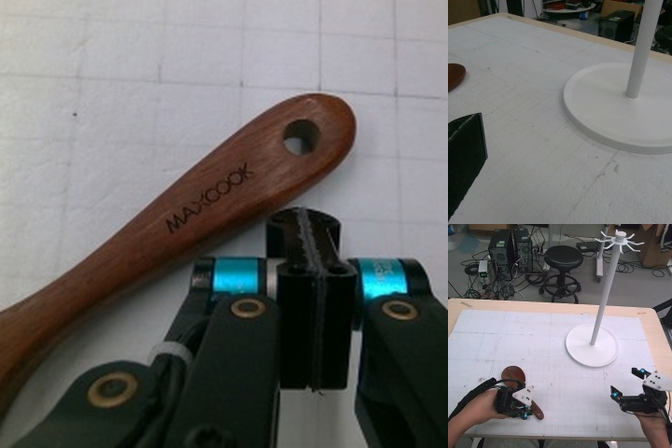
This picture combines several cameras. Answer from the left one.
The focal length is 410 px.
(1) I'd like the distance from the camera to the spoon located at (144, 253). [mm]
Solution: 103mm.
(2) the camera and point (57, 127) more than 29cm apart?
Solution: No.
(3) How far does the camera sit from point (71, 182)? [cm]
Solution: 11.9cm.
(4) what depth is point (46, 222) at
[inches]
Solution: 4.6in.
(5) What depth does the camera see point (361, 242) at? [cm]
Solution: 11.3cm.
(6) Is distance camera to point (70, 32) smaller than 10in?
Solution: Yes.
